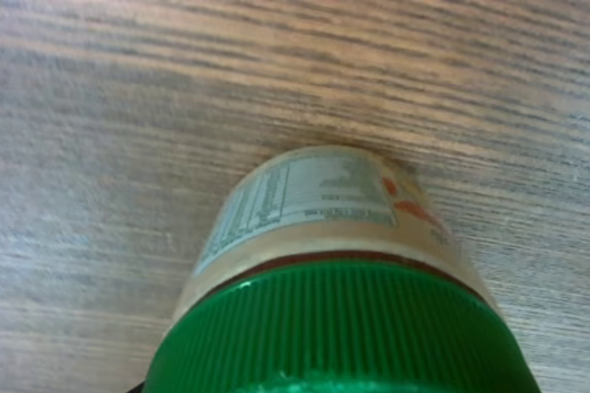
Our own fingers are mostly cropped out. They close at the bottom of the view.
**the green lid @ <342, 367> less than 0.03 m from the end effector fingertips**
no

